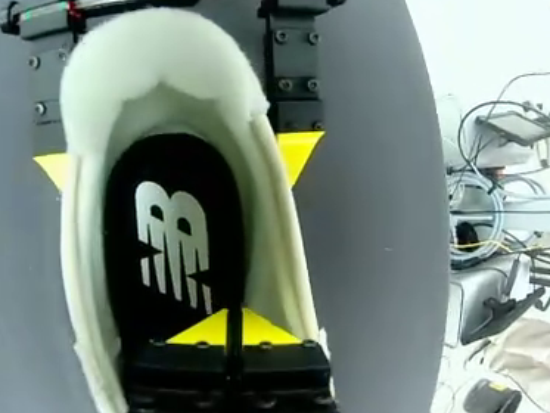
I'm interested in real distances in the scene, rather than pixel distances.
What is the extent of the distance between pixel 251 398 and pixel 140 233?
0.081 metres

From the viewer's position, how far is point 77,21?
9.1 cm

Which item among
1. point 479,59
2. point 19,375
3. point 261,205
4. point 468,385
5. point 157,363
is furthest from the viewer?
point 468,385

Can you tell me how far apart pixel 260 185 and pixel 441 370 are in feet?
5.084

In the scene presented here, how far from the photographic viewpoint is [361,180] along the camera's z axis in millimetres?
190

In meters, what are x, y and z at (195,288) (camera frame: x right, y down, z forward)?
(-0.033, 0.035, 0.125)

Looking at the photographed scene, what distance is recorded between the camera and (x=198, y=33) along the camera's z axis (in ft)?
0.196

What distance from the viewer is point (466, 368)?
1.211 meters

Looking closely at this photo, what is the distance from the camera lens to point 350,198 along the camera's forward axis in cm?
18.7

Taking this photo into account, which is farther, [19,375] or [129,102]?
[19,375]

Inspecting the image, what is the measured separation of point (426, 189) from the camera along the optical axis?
204mm

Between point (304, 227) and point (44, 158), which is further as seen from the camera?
point (304, 227)

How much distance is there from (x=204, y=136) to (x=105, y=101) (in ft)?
0.176

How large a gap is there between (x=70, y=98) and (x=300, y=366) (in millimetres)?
87

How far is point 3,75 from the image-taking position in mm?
133

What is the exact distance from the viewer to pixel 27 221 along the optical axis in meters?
0.139

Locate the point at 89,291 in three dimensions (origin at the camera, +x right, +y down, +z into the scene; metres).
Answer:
(-0.055, 0.026, 0.079)
